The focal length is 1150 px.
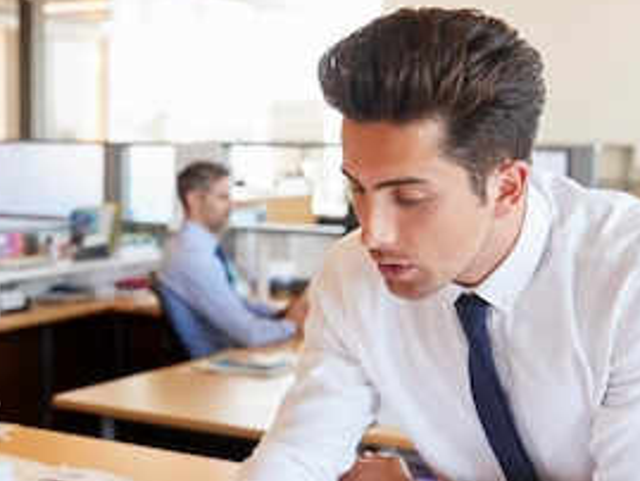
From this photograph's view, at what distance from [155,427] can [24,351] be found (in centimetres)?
166

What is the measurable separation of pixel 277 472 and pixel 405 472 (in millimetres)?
171

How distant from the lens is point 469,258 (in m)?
1.26

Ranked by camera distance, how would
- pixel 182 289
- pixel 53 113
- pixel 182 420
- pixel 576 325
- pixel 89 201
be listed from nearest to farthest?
pixel 576 325, pixel 182 420, pixel 182 289, pixel 89 201, pixel 53 113

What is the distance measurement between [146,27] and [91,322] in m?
6.11

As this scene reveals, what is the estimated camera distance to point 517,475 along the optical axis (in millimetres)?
1415

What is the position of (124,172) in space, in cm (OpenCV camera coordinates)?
(-93, -32, 547)

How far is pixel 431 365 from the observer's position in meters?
1.41

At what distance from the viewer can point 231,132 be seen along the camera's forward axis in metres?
11.7

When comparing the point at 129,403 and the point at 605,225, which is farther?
the point at 129,403

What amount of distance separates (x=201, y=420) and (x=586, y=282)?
66.4 inches

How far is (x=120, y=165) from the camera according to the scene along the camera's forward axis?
215 inches

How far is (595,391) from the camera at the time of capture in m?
1.33

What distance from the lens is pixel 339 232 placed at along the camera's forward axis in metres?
4.92

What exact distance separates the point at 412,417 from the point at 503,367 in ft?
0.47

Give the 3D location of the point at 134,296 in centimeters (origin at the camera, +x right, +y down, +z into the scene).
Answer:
(-80, 24, 493)

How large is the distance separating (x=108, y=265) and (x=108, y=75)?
5902 mm

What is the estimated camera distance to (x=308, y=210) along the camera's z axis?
8.02 meters

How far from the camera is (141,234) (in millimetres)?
5430

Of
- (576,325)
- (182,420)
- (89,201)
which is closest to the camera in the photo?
(576,325)

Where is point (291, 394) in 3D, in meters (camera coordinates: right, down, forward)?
(-0.04, 0.19, 1.45)

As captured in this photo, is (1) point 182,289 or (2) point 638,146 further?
(2) point 638,146

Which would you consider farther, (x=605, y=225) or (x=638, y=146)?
(x=638, y=146)
